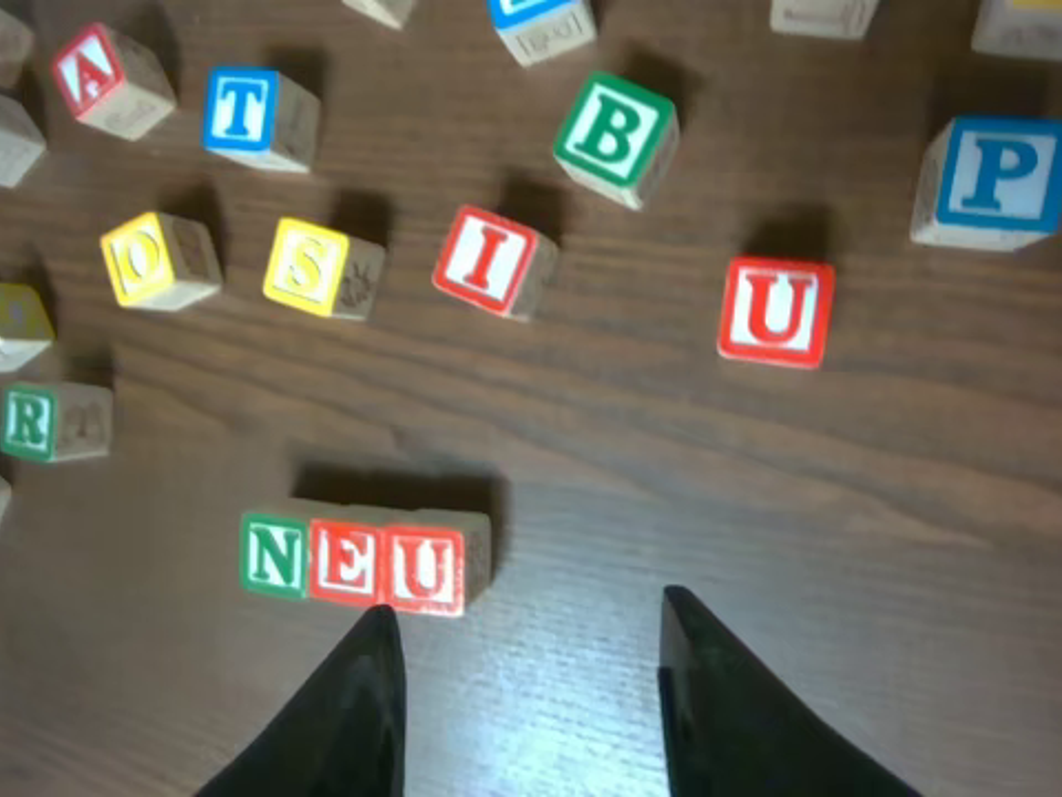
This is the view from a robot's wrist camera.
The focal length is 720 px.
to get centred horizontally in the frame, the red-edged cube at (775,288) needs to go left.
To reach the red-edged cube at (775,288), the yellow cube at (328,264) would have to move horizontally in the image, toward the right.
